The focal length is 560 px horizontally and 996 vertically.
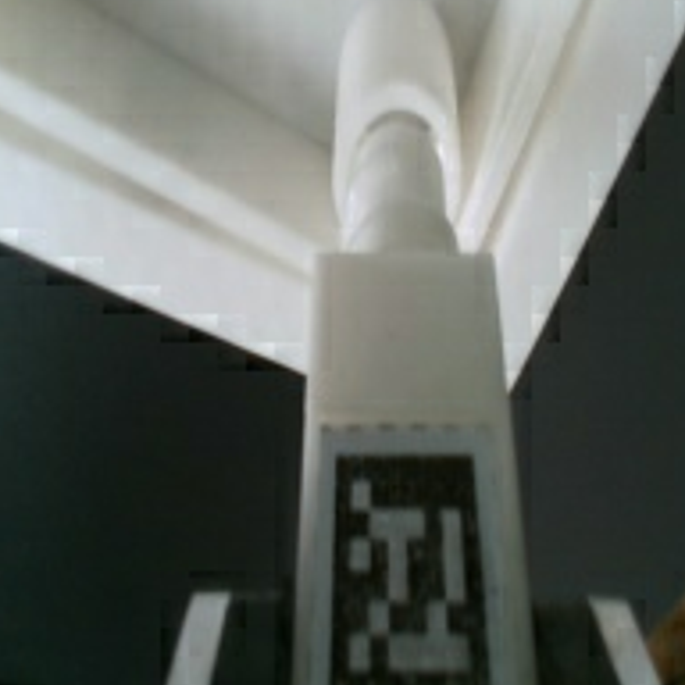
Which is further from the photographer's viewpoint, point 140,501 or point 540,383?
point 140,501

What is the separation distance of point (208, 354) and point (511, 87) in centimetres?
12.6

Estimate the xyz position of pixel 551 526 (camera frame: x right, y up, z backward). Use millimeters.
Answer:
(93, -46, -249)

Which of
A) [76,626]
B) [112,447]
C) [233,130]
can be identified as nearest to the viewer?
[233,130]

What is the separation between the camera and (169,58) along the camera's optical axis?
16.1cm

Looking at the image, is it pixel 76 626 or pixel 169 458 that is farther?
pixel 76 626

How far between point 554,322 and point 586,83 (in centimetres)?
7.8

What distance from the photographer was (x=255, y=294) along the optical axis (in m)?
0.16

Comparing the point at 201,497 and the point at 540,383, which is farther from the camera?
the point at 201,497

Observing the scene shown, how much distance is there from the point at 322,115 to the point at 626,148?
0.08 meters

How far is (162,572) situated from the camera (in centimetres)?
27.7

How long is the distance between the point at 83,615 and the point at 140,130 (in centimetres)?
20.3

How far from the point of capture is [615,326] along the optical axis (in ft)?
0.65

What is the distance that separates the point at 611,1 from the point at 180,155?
0.10m

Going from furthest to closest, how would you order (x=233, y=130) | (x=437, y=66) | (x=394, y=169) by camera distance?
(x=233, y=130) → (x=437, y=66) → (x=394, y=169)

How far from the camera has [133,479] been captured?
0.25 metres

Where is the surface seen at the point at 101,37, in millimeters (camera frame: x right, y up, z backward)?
(-65, 46, -154)

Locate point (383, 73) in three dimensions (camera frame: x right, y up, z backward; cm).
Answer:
(0.9, 3.3, -12.2)

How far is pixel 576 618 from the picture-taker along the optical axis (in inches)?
3.07

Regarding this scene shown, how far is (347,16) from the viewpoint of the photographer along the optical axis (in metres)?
0.15

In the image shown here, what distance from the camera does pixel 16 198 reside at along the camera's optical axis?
149 millimetres

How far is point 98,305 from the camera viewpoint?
0.20 metres
